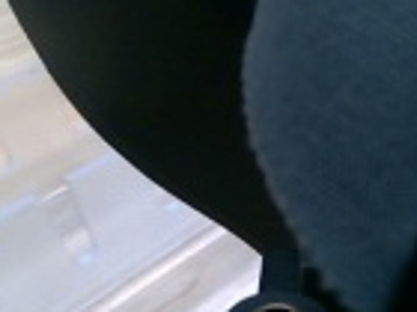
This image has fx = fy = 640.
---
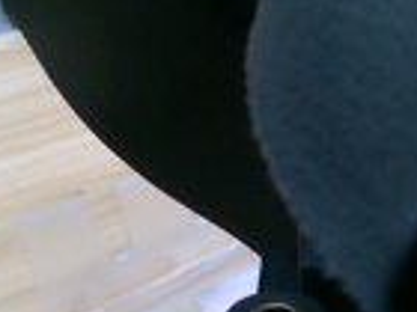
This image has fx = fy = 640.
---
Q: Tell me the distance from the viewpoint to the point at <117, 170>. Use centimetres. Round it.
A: around 35 centimeters
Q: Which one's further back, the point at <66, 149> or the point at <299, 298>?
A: the point at <66, 149>
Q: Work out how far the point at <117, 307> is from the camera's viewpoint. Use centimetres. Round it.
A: around 29 centimeters
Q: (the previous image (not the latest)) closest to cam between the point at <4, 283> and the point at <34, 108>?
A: the point at <4, 283>
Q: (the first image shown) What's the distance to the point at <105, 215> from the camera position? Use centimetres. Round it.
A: around 24 centimeters
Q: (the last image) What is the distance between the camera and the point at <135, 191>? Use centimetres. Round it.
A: around 25 centimeters
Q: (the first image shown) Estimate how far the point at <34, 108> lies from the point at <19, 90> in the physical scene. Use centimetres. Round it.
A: around 1 centimeter
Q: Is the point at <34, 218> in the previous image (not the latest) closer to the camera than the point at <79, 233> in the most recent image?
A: yes
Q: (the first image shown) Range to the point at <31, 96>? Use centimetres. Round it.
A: around 27 centimeters
